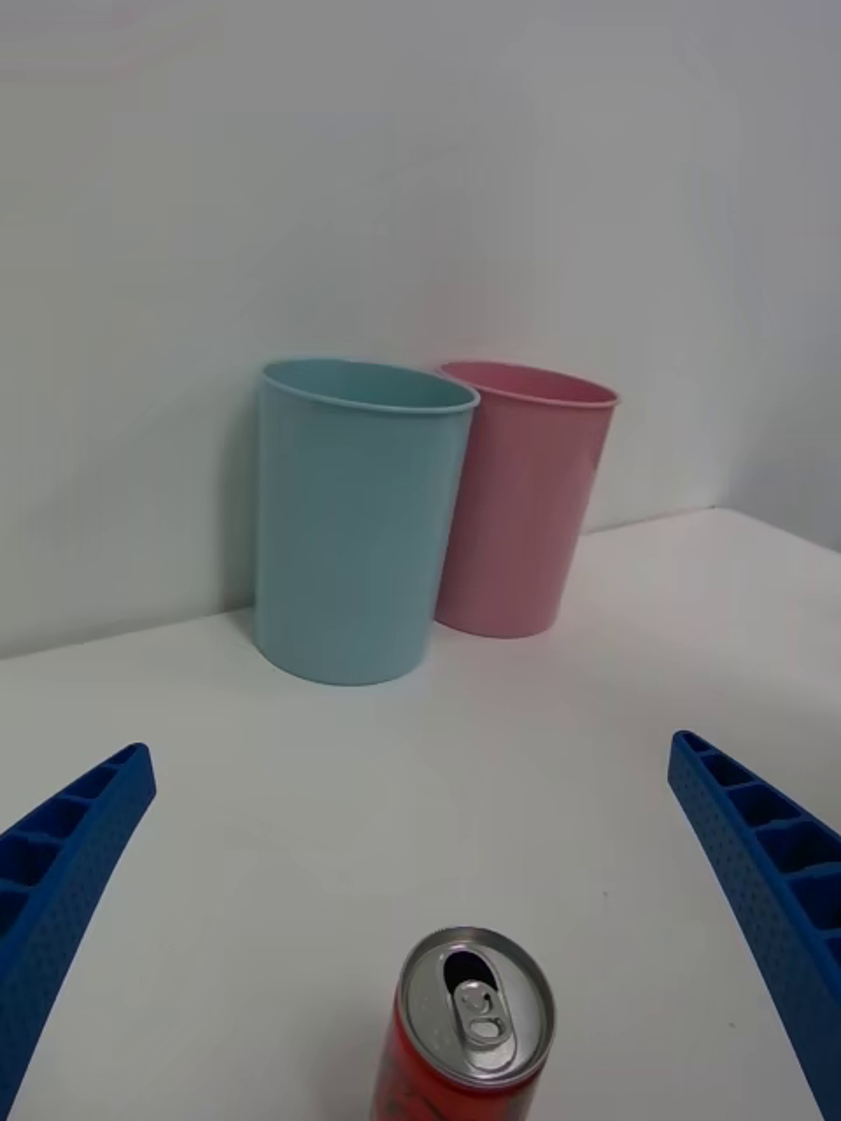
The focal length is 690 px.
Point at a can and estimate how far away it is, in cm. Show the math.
Location: (463, 1022)
Endpoints: (392, 1017), (546, 1050)
Apparent span = sqrt((546 - 392)**2 + (1050 - 1017)**2) = 157 px
True span ~ 4.9 cm
Distance = focal length * true span / apparent span = 690 * 4.9 / 157 = 21.5 cm
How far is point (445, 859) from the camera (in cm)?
39.9
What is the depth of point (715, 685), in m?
0.610
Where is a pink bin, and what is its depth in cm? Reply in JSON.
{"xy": [533, 458], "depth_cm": 56.2}
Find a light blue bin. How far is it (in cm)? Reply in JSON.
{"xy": [358, 493], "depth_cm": 47.1}
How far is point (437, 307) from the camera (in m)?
0.621
